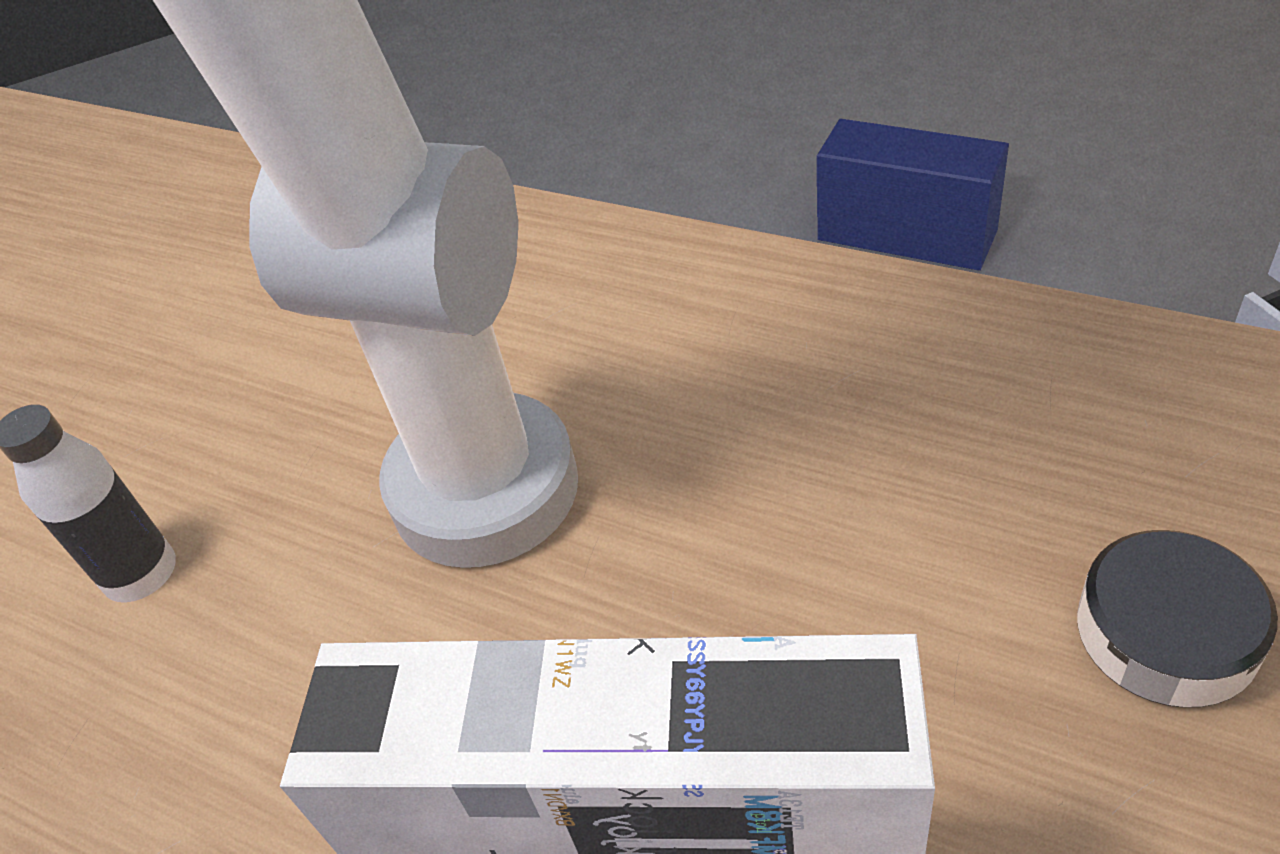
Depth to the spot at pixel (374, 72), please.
0.441 m
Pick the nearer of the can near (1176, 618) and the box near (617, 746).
The box
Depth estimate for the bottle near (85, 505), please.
0.599 m
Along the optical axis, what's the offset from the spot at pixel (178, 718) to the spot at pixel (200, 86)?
2.342 m
